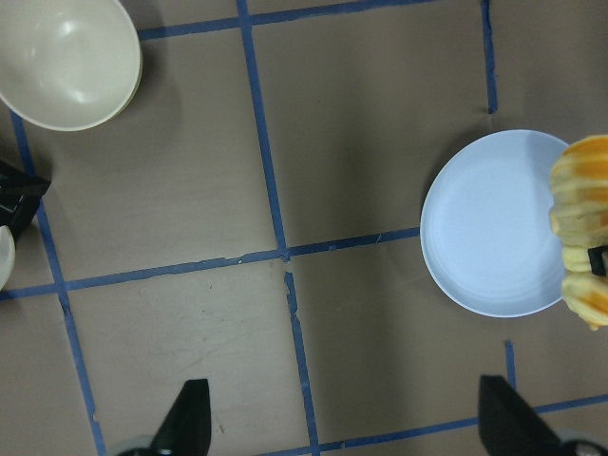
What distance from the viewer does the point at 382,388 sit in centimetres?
51.0

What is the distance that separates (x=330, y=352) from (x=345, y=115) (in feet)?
0.861

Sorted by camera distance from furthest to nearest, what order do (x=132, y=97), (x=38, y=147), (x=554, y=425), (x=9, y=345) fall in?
1. (x=554, y=425)
2. (x=9, y=345)
3. (x=38, y=147)
4. (x=132, y=97)

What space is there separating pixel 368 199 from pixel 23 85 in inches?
13.88

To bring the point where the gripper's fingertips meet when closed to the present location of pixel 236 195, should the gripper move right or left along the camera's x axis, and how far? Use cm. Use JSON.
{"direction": "left", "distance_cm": 8.7}

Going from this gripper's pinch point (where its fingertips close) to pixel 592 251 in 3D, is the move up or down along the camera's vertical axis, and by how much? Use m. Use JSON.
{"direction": "up", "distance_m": 0.040}

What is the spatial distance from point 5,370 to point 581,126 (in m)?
0.683

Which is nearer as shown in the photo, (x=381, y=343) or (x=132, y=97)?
(x=132, y=97)

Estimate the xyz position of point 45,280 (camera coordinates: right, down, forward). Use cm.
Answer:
(-27.8, 5.4, 46.8)

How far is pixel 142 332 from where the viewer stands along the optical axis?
483 millimetres

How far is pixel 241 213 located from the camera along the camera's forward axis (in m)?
0.469

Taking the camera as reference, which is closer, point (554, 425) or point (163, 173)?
point (163, 173)

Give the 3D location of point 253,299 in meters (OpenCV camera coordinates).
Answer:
(-0.059, 0.077, 0.484)

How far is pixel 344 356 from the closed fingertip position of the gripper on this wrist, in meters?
0.353

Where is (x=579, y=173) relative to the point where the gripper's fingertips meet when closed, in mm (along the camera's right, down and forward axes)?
(217, -105, 210)

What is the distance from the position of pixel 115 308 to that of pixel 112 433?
14.9 centimetres

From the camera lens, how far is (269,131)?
1.500 feet

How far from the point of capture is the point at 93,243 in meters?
0.465

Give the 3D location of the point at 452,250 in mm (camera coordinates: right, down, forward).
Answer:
(161, 23, 484)

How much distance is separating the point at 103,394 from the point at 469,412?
1.388ft

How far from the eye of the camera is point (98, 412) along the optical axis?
19.48 inches

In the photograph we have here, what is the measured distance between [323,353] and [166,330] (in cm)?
17.6

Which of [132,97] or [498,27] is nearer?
[132,97]

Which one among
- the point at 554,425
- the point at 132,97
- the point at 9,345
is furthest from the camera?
the point at 554,425

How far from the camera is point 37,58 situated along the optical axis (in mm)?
421

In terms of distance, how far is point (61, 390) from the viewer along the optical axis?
488 mm

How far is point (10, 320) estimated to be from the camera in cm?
47.2
